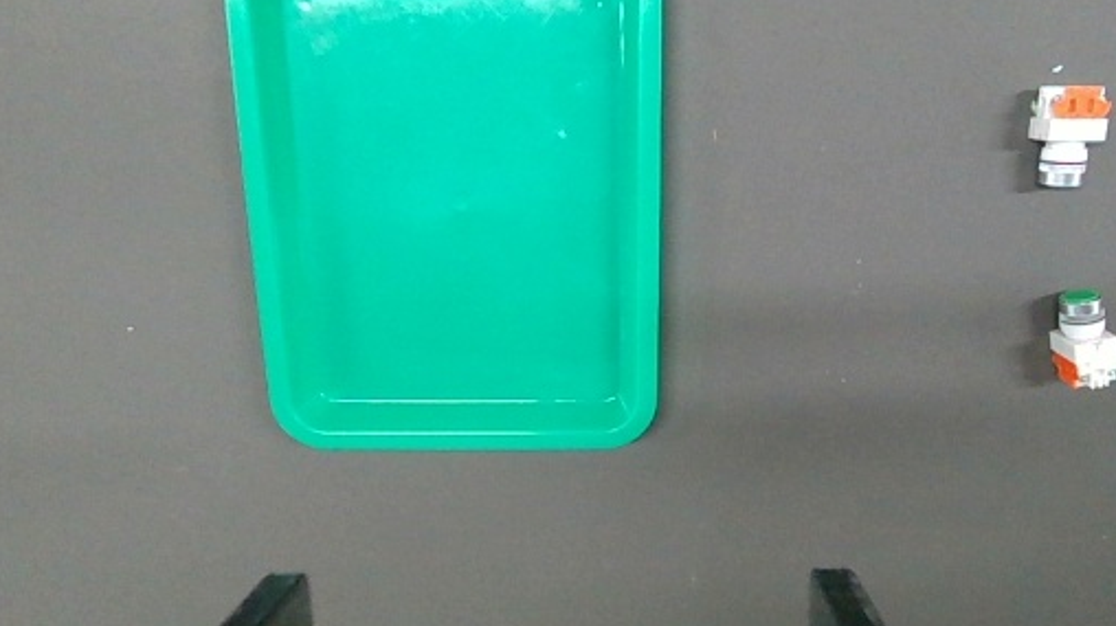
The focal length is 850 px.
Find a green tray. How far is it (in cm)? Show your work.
Position in the image: (447, 93)
Edges: (247, 191), (660, 191)
Apparent size = 660 − 247 = 413 px
Real size ≈ 26.2 cm
Depth = focal length × real size / apparent size = 850 × 26.2 / 413 = 53.9 cm
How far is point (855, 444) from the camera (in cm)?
62.0
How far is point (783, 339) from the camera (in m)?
0.60
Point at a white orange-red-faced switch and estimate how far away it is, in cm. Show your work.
Position in the image: (1066, 115)
Edges: (1069, 86), (1069, 187)
Apparent size = 187 − 86 = 101 px
Real size ≈ 6.4 cm
Depth = focal length × real size / apparent size = 850 × 6.4 / 101 = 53.9 cm
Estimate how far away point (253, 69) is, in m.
0.52
